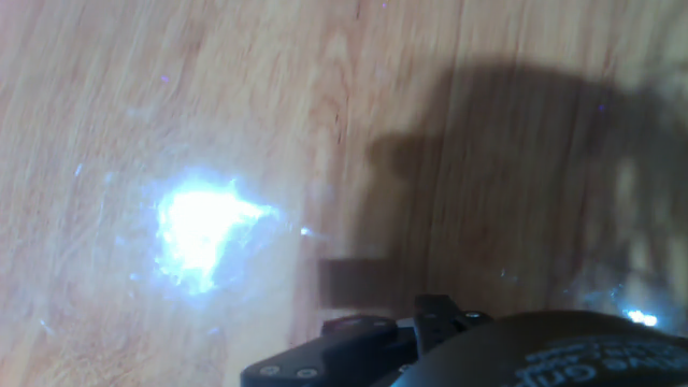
- the point at (550,72) depth (from camera): 11.8 inches
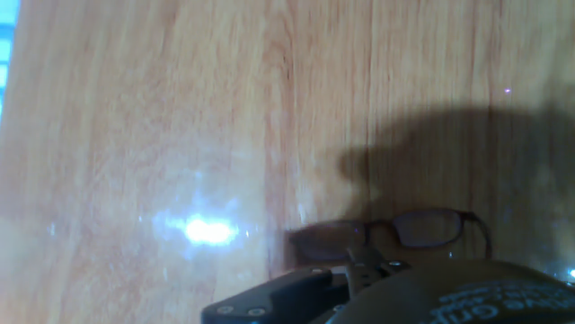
- the point at (232,169) depth (from camera): 11.7 inches
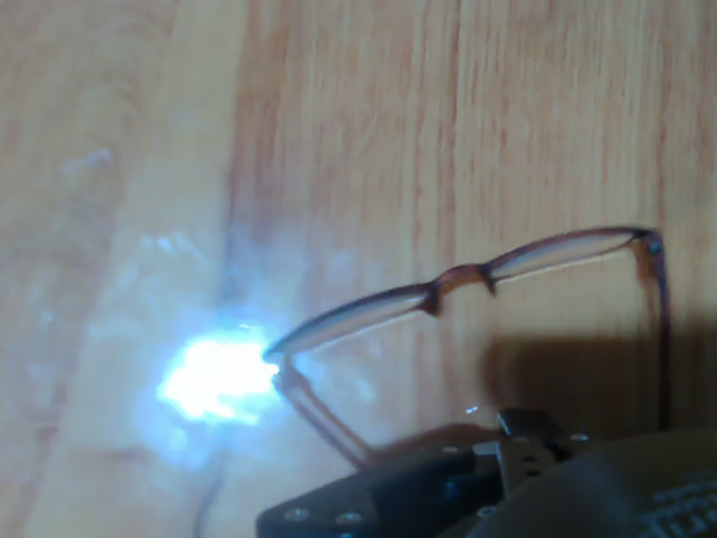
- the point at (539,203) depth (from camera): 9.3 inches
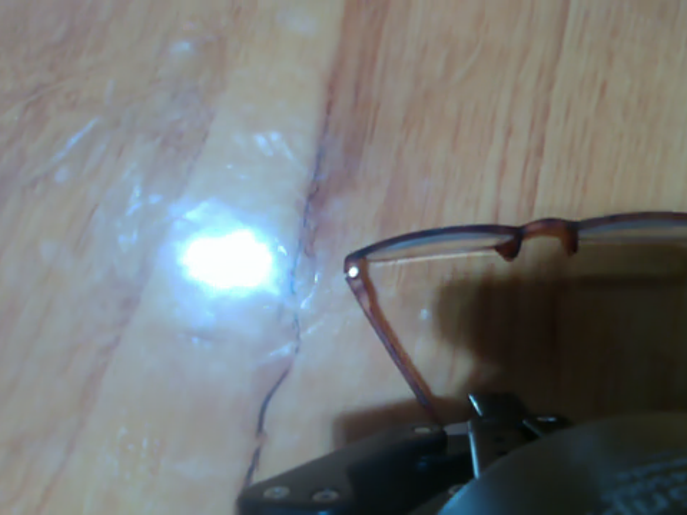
- the point at (378,145) depth (from camera): 8.9 inches
